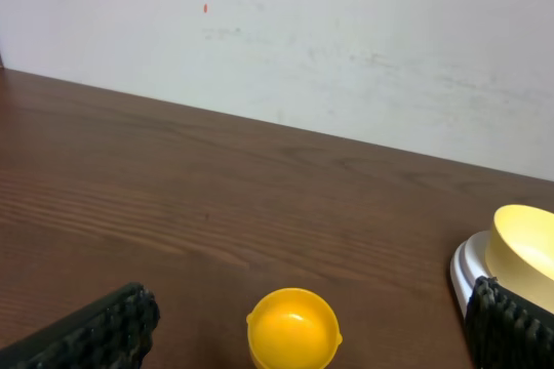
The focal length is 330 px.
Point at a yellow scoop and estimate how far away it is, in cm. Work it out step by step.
Location: (294, 337)
Edge pixels: (248, 328), (338, 328)
Apparent span = 338 - 248 = 90 px
Physical span ~ 6.4 cm
Distance = focal length * physical span / apparent span = 330 * 6.4 / 90 = 23.5 cm
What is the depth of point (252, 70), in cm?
56.2
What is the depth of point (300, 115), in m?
0.60
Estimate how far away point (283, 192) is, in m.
0.43
